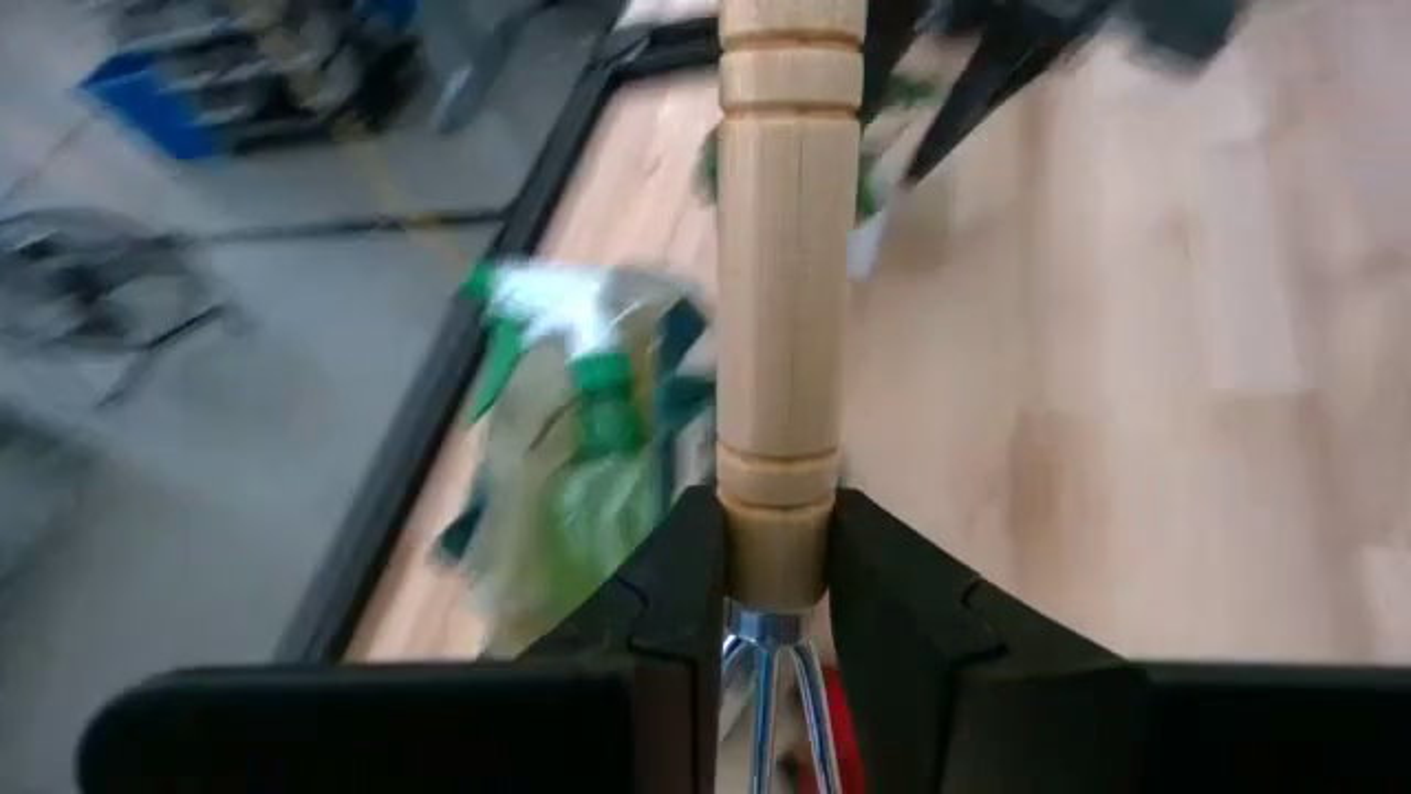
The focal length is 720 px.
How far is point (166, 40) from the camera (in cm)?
282.1
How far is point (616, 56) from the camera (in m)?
0.73
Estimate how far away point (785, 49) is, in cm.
7.9
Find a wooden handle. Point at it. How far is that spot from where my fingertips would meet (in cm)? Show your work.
Where the fingertips would meet: pixel (777, 529), depth ~ 11.0 cm
Wooden handle: pixel (790, 62), depth ~ 7.9 cm
Forward = object depth - fingertip depth = 7.9 - 11.0 = -3.1 cm
Right of the fingertips ~ -0.1 cm
Down from the fingertips ~ -5.7 cm
Distance = sqrt(forward**2 + right**2 + down**2) = sqrt((-3.1)**2 + (-0.1)**2 + (-5.7)**2) = 6.5 cm
